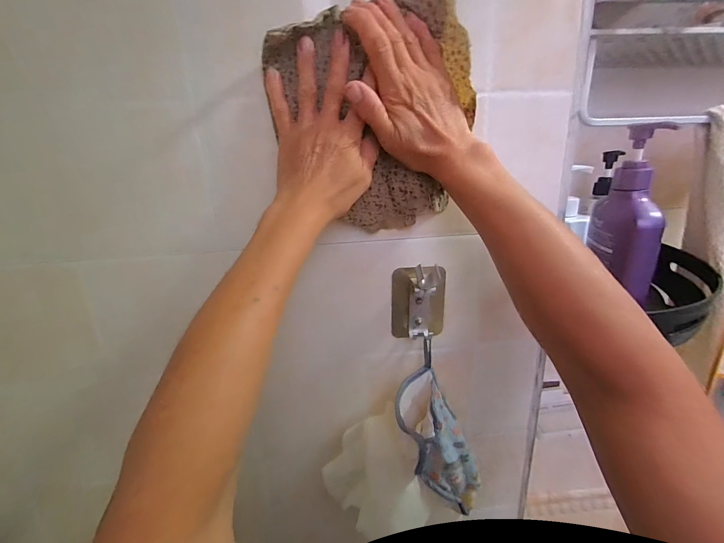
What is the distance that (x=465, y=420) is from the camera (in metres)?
0.434

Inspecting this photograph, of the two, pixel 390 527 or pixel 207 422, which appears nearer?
pixel 207 422

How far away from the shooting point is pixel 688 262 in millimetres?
446

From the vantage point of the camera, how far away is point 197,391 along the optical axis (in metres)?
0.179

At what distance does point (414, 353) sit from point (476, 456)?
18.9 centimetres

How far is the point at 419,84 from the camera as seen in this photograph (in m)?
0.288

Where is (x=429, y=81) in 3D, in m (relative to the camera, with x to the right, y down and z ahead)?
(0.062, -0.176, 0.292)

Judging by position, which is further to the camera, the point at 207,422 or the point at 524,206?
the point at 524,206

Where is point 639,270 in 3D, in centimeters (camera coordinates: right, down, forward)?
(28.2, -0.1, 32.2)

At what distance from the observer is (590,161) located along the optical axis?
19.09 inches

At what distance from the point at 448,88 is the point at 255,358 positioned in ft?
0.968

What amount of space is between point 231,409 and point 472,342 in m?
0.323

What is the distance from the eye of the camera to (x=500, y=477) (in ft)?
1.584

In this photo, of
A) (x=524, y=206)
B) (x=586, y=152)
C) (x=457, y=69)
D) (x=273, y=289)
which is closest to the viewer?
(x=273, y=289)

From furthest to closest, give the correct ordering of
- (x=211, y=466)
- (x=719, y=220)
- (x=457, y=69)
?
(x=719, y=220)
(x=457, y=69)
(x=211, y=466)

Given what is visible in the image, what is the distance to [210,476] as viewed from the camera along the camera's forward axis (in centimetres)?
17.1

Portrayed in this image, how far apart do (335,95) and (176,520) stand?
12.68 inches

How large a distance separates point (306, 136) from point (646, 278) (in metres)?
0.366

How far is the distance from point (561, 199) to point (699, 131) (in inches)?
7.75

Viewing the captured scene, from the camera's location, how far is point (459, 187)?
297 millimetres

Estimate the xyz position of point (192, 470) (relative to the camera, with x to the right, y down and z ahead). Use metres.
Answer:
(-0.088, 0.103, 0.164)

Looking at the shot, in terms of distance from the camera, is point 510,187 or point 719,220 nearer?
point 510,187

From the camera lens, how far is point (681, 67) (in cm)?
43.3
